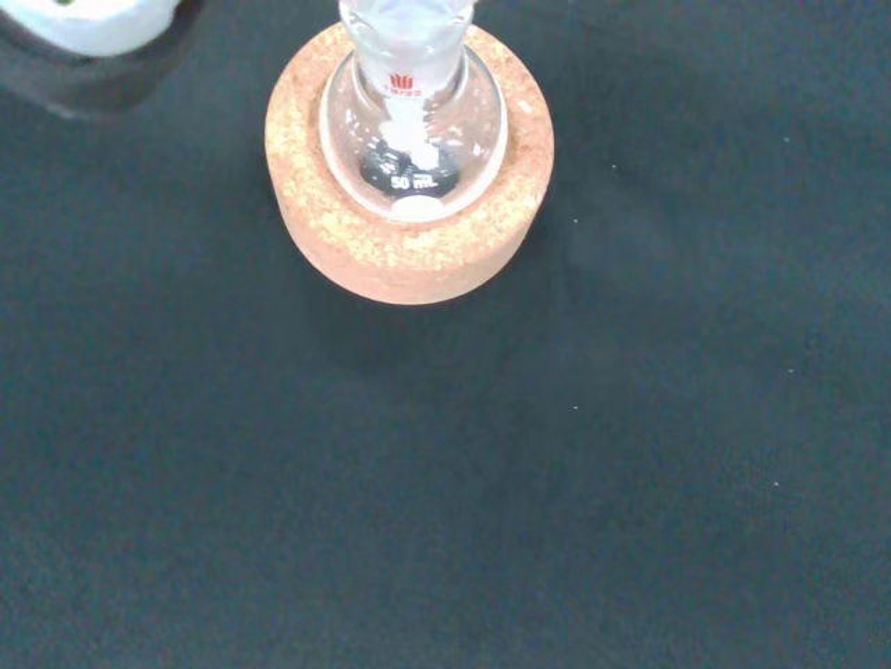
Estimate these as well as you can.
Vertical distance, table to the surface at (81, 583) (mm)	0
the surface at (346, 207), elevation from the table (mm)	29
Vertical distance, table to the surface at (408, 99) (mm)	58
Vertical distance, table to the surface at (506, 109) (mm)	34
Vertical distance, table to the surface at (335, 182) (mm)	30
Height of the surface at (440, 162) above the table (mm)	39
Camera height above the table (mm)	237
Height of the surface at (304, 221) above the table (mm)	27
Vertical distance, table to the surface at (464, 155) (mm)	39
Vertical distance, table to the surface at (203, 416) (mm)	0
